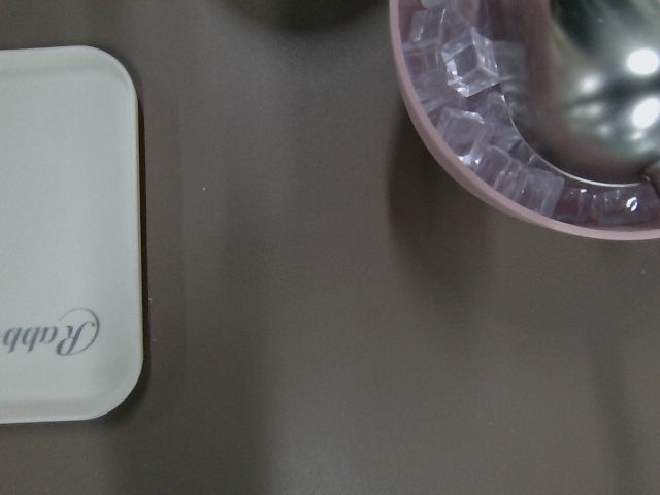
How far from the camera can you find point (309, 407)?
0.946ft

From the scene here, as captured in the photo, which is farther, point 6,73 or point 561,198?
point 6,73

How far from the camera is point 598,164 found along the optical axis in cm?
21.4

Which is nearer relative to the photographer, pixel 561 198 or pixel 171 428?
pixel 561 198

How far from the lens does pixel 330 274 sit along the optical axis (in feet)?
0.962

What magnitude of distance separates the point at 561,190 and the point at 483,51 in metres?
0.083

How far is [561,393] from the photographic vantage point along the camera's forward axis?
11.41 inches

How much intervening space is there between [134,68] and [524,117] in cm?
23.4

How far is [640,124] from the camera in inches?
7.86

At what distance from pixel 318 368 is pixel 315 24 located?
0.709 feet

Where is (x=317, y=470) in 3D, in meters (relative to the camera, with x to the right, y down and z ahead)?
(-0.009, 0.135, 0.286)

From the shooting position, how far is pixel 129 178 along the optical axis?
296 mm

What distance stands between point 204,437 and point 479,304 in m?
0.185

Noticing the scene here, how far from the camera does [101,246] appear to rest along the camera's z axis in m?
0.293

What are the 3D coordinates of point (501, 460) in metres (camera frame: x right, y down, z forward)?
(0.103, 0.129, 0.287)

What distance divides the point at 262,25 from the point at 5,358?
260mm

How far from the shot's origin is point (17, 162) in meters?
0.296

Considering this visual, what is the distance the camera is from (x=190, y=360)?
29.0 centimetres

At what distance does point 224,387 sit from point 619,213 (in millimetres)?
236

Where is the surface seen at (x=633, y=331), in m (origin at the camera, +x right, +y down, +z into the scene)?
(0.186, 0.053, 0.293)
